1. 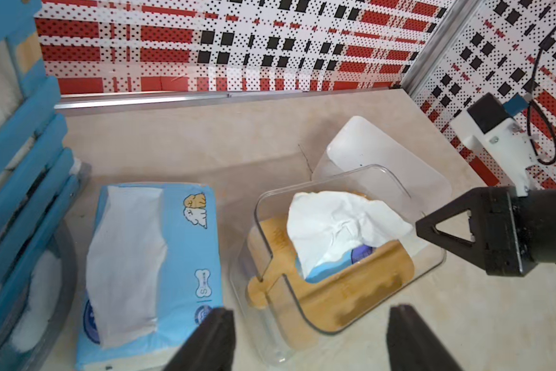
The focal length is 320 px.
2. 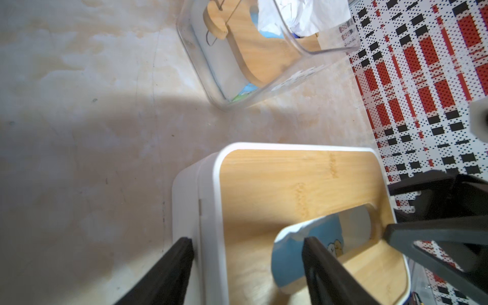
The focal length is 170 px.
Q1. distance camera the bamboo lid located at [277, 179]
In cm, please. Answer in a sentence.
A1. From the viewpoint of this photo, the bamboo lid located at [277, 179] is 10.5 cm away.

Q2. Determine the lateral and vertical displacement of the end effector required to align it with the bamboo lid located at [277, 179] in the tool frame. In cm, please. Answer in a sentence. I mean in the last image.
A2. The horizontal and vertical correction to target the bamboo lid located at [277, 179] is 1.9 cm right and 2.6 cm up.

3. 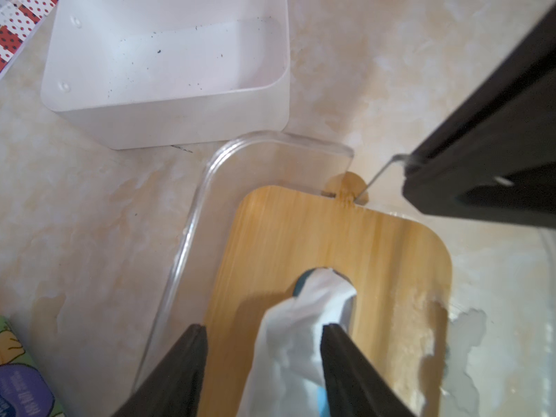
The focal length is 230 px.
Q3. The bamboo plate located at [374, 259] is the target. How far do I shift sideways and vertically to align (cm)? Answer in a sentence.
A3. In the wrist camera view, aligning the jaws with the bamboo plate located at [374, 259] takes a move of 5.5 cm right and 1.5 cm up.

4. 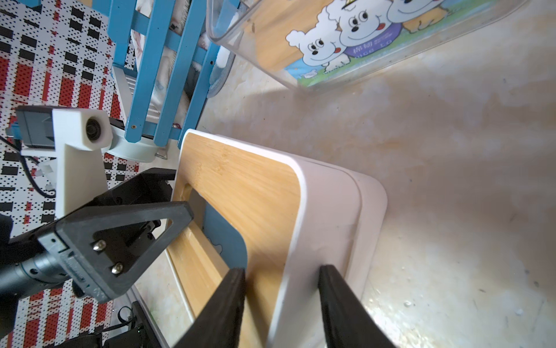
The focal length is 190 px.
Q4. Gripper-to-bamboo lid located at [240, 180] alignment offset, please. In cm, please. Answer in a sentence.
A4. To face the bamboo lid located at [240, 180] head-on, the hand should translate 2.3 cm left and 3.3 cm up.

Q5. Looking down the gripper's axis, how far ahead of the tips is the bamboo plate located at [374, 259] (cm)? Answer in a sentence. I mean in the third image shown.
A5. The forward distance from the fingertips along the gripper's axis to the bamboo plate located at [374, 259] is 2.8 cm.

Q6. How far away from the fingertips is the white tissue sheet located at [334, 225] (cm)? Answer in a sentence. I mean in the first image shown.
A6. The distance from the fingertips to the white tissue sheet located at [334, 225] is 20.4 cm.

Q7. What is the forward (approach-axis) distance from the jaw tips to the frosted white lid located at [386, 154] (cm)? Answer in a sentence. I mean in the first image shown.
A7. The remaining forward travel before the fingers are even with the frosted white lid located at [386, 154] is 38.8 cm.

